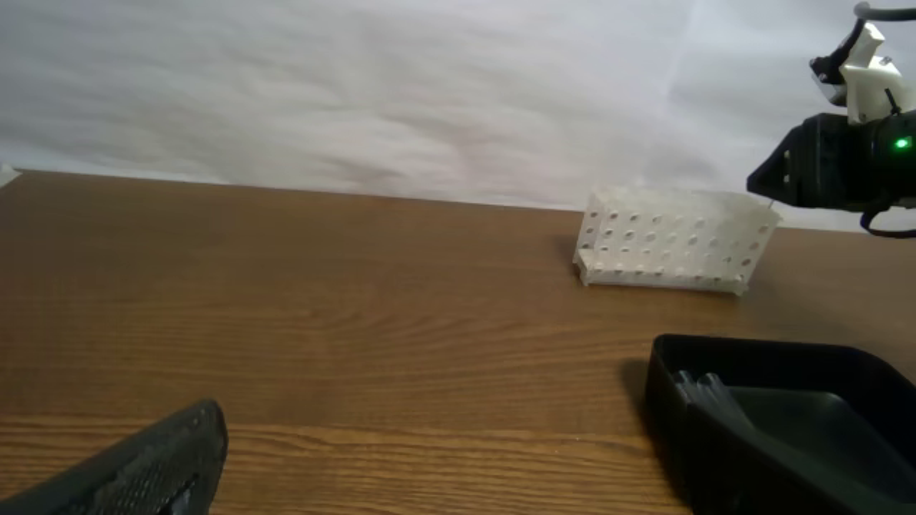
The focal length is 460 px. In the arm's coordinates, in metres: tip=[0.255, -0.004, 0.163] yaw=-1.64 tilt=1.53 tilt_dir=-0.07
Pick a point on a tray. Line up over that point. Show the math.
Tray: pixel (780, 415)
Going straight down, the gripper lands: below the picture
Offset right in the picture: about 0.256 m
Offset up in the picture: about 0.182 m
Picture right, in the arm's axes = (cos(yaw), sin(yaw)) = (cos(-1.64), sin(-1.64)) = (-0.069, -0.998)
Picture up, in the arm's axes = (-sin(yaw), cos(yaw)) = (0.998, -0.069)
Move = offset right * picture right + offset up * picture up = 0.256 * (-0.069, -0.998) + 0.182 * (0.998, -0.069) = (0.164, -0.268) m
Target = tip + move = (0.255, -0.004) + (0.164, -0.268) = (0.419, -0.272) m
Length of the move = sqrt(0.164^2 + (-0.268)^2) = 0.314 m
Lined up to begin with (within 0.02 m)? 0.314 >= 0.02, so no
